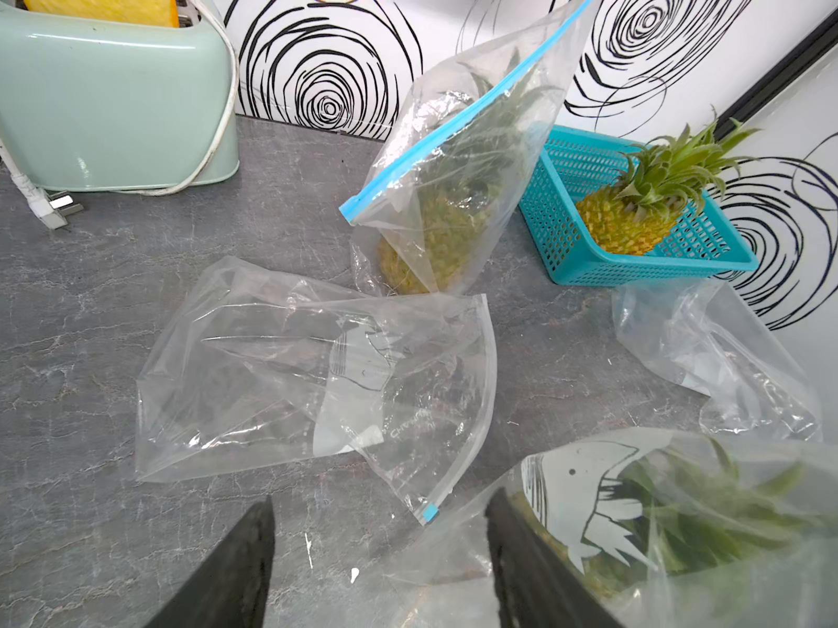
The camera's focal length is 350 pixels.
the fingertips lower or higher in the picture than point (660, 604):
Higher.
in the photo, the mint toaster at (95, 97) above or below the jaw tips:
Above.
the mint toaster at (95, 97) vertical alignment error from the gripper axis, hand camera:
Up: 111 millimeters.
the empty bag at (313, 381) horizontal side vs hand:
Left.
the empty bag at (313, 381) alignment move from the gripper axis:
Left: 67 millimeters, down: 134 millimeters.
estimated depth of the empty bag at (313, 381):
367 millimeters.
